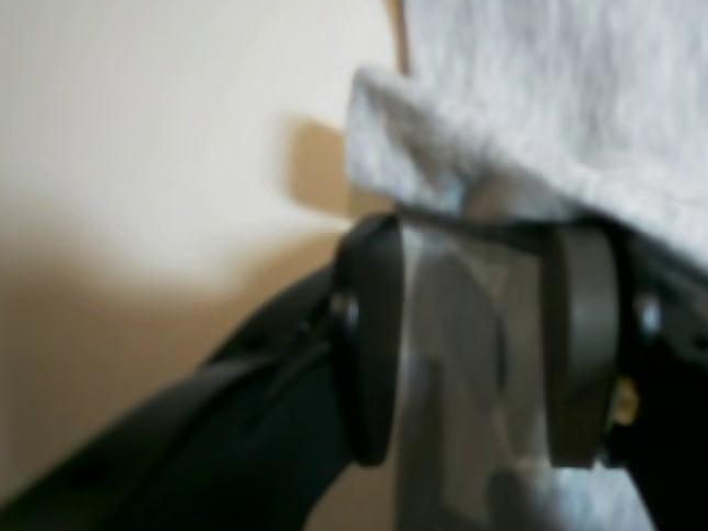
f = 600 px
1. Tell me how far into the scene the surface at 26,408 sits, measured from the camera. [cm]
21 cm.
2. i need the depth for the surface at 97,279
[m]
0.19 m.
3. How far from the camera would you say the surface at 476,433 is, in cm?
13 cm.
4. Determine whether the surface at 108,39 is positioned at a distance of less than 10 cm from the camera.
No.
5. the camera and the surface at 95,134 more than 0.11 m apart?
Yes.
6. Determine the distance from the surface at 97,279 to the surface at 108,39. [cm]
7 cm.
